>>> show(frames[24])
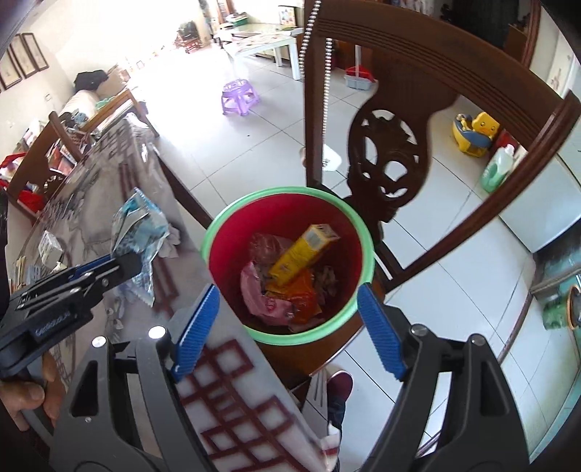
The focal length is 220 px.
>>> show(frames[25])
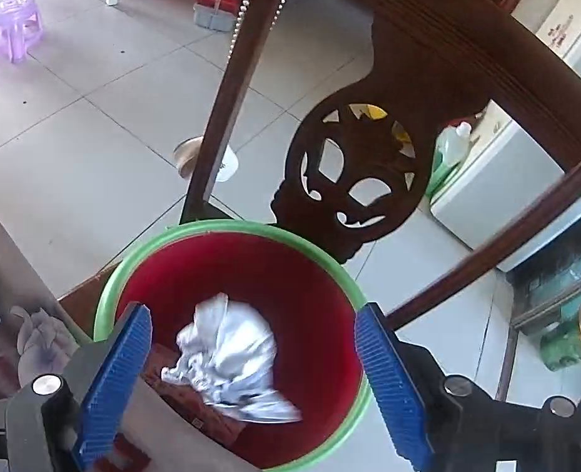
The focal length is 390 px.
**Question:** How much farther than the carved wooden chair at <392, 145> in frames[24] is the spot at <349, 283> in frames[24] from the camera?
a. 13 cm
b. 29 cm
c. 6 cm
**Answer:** c

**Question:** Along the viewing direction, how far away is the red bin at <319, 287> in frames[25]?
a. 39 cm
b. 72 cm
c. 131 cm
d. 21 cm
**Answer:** a

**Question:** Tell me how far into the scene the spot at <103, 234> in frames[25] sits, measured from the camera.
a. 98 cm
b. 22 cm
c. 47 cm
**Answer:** a

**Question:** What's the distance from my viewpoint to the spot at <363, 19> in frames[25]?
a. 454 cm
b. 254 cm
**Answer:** b

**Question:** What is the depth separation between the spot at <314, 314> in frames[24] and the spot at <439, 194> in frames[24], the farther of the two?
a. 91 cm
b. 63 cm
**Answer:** b

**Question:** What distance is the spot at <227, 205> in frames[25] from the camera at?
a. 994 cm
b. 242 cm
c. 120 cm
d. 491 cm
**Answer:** c

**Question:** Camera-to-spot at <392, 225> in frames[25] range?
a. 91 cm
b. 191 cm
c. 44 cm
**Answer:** c

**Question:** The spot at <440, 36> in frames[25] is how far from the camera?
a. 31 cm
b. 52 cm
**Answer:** a

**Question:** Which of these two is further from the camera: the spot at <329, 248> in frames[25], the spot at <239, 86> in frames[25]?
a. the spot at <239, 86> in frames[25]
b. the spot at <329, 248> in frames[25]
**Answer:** b

